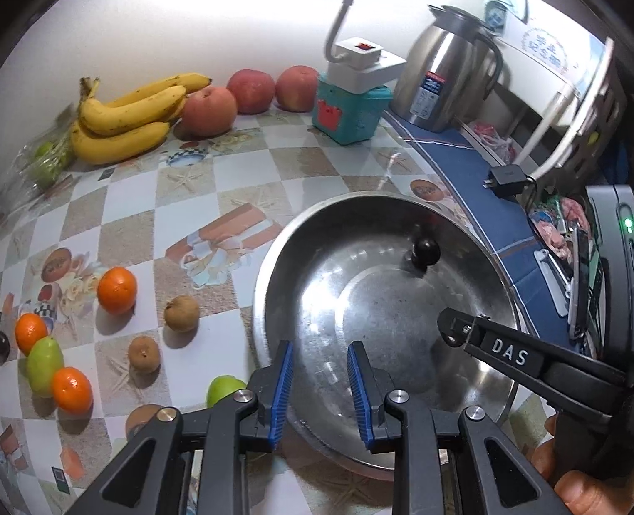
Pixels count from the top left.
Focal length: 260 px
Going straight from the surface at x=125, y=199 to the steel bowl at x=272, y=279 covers 19.9 cm.
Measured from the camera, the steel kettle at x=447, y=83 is 33.3 cm away.
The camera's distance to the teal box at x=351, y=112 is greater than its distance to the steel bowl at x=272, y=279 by 10.8 cm.
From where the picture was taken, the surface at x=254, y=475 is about 11.9 cm away.
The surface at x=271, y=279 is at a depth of 16.4 cm.
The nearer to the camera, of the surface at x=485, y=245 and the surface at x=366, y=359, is the surface at x=366, y=359.
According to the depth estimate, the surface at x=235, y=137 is 29.1 cm from the camera.
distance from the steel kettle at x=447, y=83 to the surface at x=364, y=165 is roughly 26.2 cm
